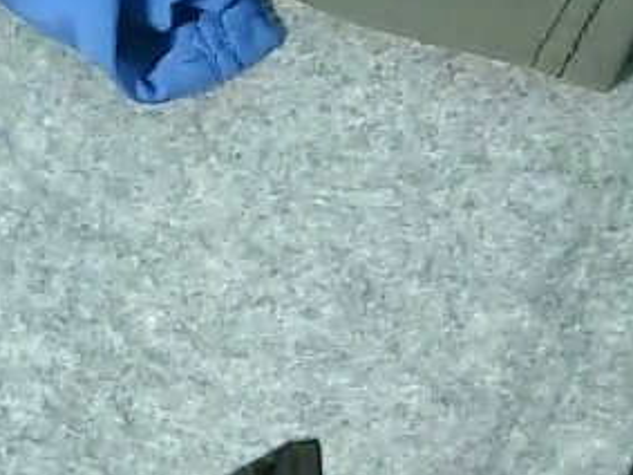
Input: Give the depth of pixel 23,368 relative to the camera.
Output: 29.6cm.
Input: Estimate the camera's range to pixel 343,39.
Output: 26.4cm.
Input: Pixel 52,50 is how far from the camera?
Output: 29.2cm.
Input: Checking: how far is pixel 45,178 from my camera right now?
Output: 29.3cm.
Input: I want to know how far pixel 631,256 is from the camera.
Output: 23.9cm.
Input: So which is further, pixel 582,187 or pixel 164,455?
Output: Pixel 164,455.
